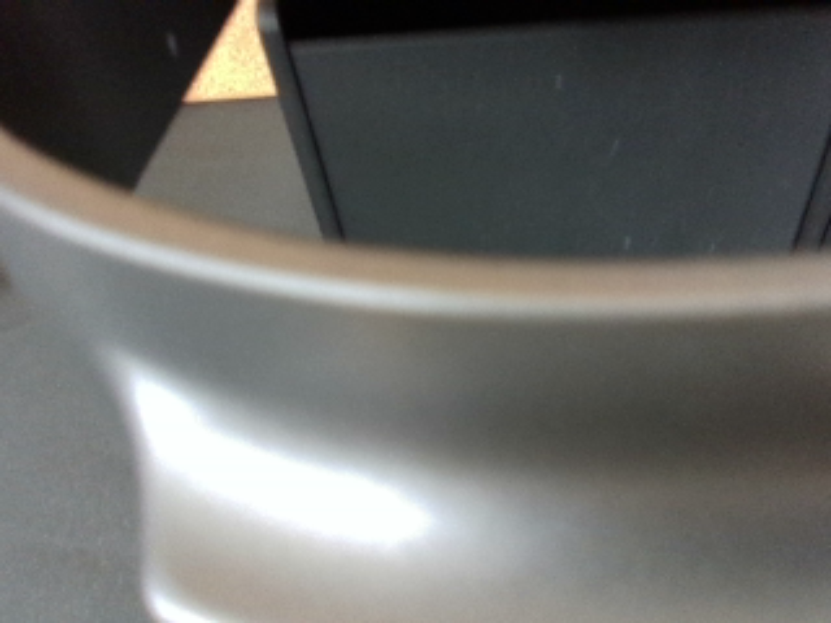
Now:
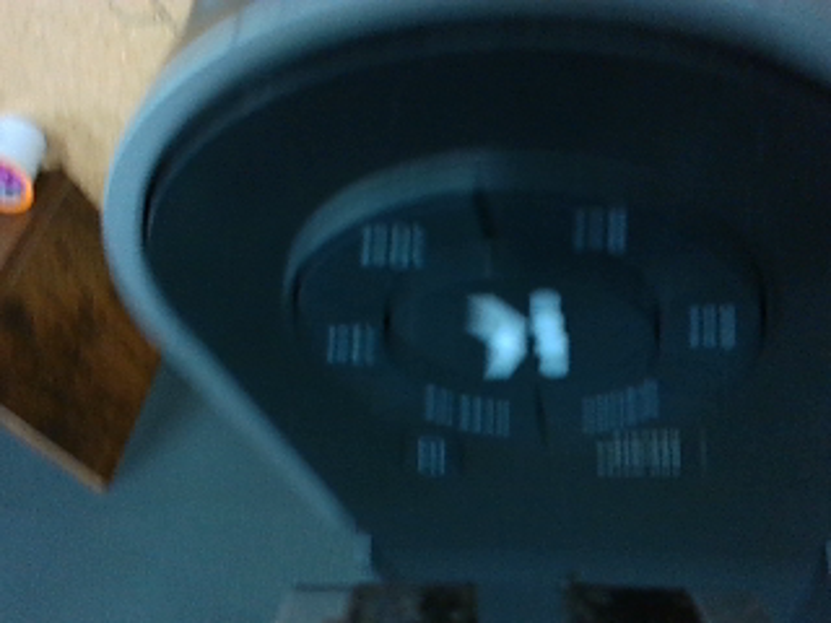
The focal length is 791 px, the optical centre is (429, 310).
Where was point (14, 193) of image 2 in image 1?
out of view
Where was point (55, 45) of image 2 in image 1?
out of view
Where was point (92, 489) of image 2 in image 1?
out of view
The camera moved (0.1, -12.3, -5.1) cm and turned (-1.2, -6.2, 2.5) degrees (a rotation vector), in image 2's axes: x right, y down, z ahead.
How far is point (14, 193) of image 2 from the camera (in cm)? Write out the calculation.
In image 1: out of view, so can't triangulate
Depth ≈ 50.5 cm
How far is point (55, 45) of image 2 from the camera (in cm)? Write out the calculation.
In image 1: out of view, so can't triangulate
Depth ≈ 46.0 cm
